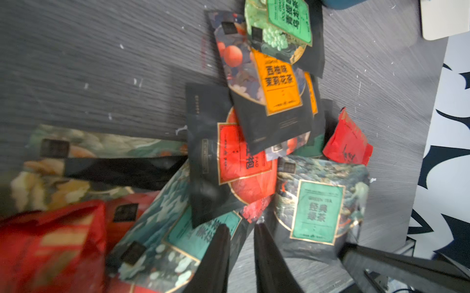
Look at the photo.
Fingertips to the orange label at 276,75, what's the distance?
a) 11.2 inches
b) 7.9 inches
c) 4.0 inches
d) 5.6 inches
c
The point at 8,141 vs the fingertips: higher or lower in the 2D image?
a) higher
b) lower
a
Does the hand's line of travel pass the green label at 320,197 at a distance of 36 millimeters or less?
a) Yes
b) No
b
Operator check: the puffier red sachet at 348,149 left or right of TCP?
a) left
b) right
b
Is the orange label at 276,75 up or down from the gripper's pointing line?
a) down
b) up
b
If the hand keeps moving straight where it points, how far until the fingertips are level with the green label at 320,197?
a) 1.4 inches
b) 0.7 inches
a
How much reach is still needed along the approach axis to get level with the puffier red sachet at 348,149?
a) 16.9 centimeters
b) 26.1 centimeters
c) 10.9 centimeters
c
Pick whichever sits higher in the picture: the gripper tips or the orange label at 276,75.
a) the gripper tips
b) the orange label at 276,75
b
